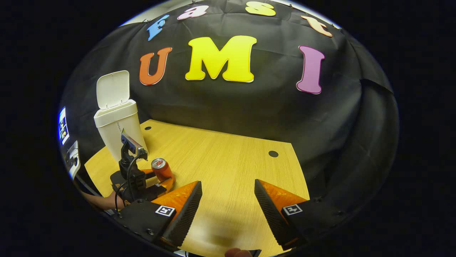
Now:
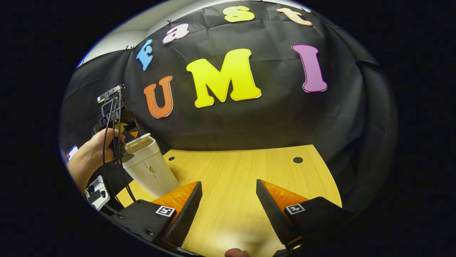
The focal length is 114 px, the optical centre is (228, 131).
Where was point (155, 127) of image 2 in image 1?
[140, 93]
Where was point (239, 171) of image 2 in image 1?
[211, 151]
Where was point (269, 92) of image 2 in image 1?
[261, 80]
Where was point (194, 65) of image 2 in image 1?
[197, 41]
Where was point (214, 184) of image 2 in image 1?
[183, 160]
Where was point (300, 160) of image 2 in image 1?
[276, 154]
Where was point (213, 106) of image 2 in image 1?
[202, 82]
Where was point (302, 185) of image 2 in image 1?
[273, 180]
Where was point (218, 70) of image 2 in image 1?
[219, 49]
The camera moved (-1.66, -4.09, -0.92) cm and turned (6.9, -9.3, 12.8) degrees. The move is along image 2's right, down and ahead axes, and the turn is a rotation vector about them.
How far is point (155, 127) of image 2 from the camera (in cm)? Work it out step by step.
Match in image 1: (140, 93)
Lens distortion: too large to triangulate
Depth by eye ≈ 70.9 cm
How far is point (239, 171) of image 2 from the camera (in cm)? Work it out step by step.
Match in image 1: (211, 151)
Lens distortion: too large to triangulate
Depth by eye ≈ 52.3 cm
